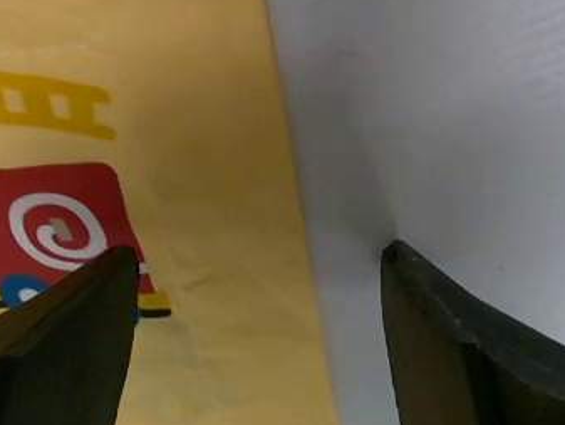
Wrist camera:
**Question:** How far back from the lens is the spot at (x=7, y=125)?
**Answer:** 5.7 in

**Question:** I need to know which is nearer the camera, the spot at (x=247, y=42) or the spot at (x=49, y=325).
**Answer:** The spot at (x=49, y=325)

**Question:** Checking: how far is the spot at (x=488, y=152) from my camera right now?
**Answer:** 5.2 in

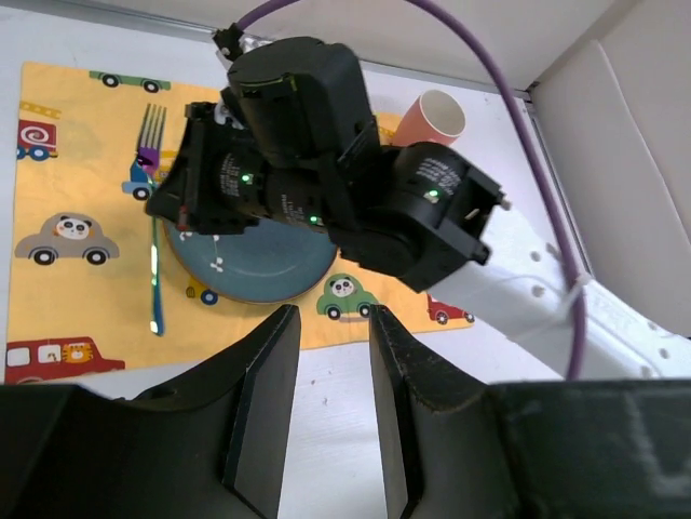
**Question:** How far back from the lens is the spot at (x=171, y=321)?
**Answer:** 17.9 in

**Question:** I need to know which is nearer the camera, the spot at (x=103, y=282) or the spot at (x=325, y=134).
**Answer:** The spot at (x=325, y=134)

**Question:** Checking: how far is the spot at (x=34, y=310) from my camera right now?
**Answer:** 16.0 in

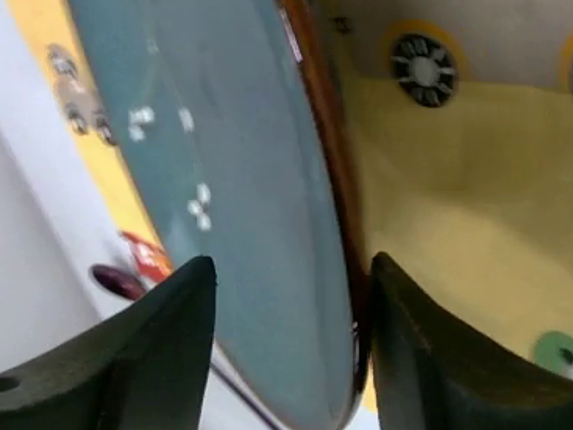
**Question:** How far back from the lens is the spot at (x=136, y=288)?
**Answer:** 18.8 in

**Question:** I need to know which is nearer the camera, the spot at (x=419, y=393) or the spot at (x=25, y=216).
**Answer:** The spot at (x=419, y=393)

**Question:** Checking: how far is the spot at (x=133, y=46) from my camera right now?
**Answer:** 8.8 in

